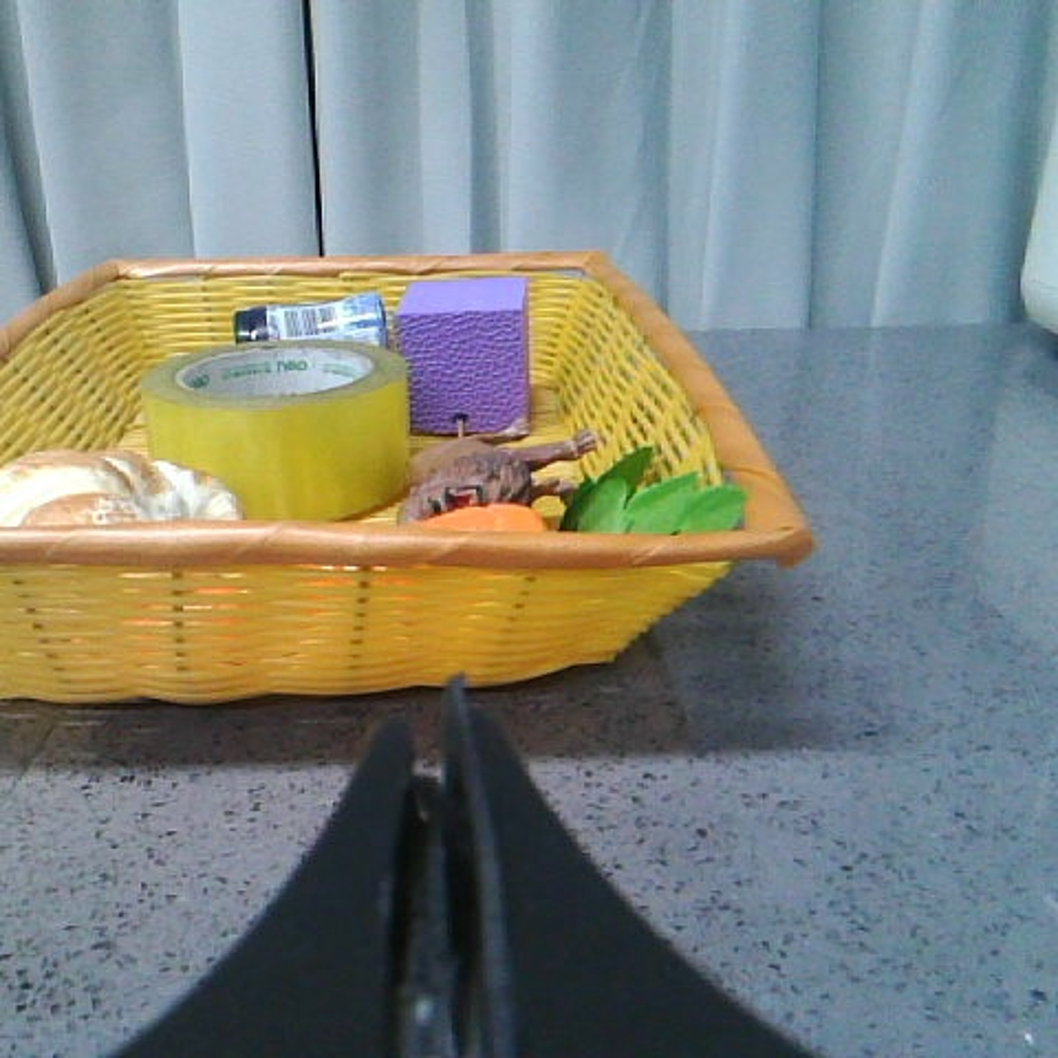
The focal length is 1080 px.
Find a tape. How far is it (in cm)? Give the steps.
Location: (274, 426)
Edge pixels: (148, 430), (408, 430)
Apparent span = 408 − 148 = 260 px
Actual span ≈ 10.3 cm
Depth = focal length × actual span / apparent span = 1080 × 10.3 / 260 = 42.8 cm
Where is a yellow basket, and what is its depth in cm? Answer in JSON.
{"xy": [250, 607], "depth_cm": 26.8}
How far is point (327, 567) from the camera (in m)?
0.258
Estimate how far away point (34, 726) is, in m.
0.313
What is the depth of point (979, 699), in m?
0.311
